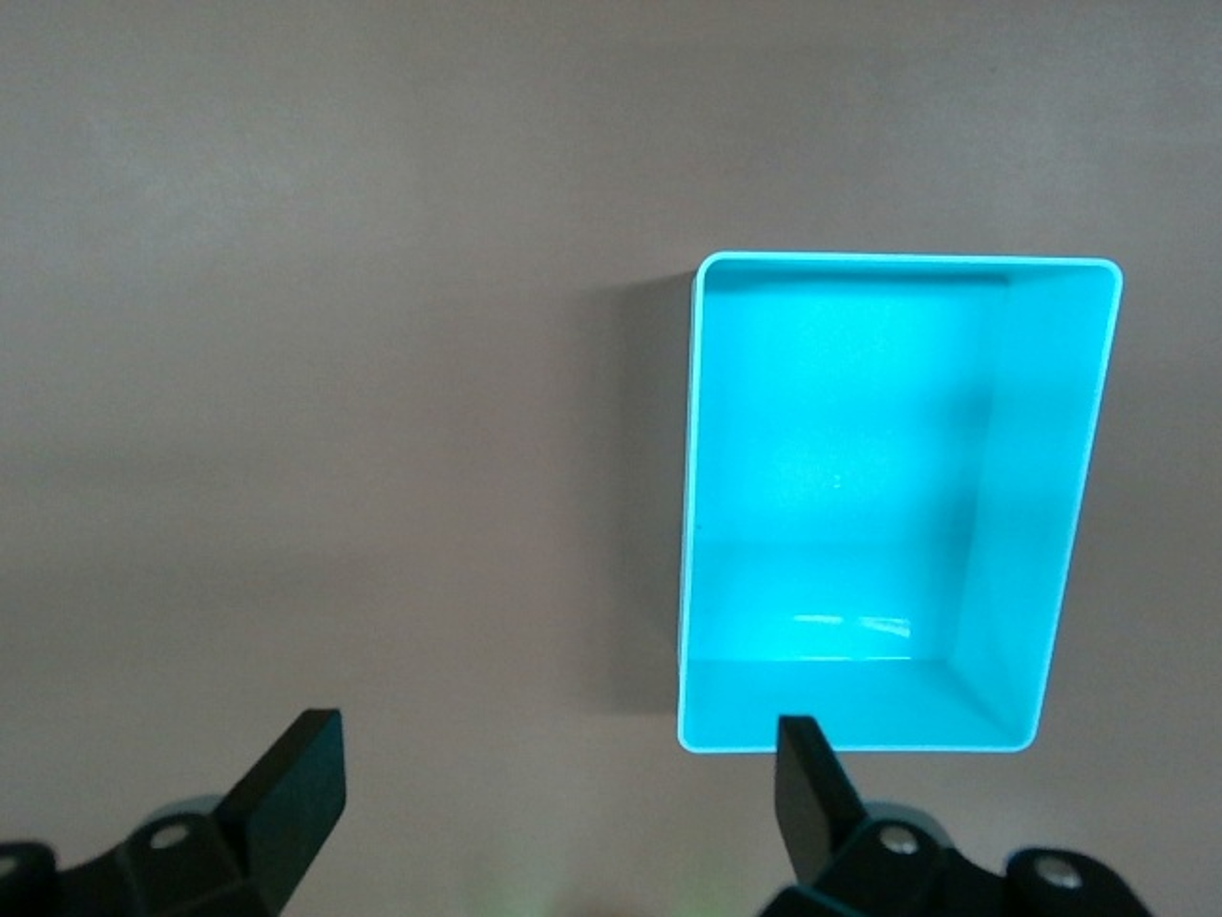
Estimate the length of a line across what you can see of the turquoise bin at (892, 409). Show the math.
Physical size ≈ 25.0 cm
Edges: (686, 498), (1078, 511)
Apparent size = √((1078 − 686)² + (511 − 498)²) = 392 px
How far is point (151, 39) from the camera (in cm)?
45.9
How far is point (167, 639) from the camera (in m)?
0.571
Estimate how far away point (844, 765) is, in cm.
60.7
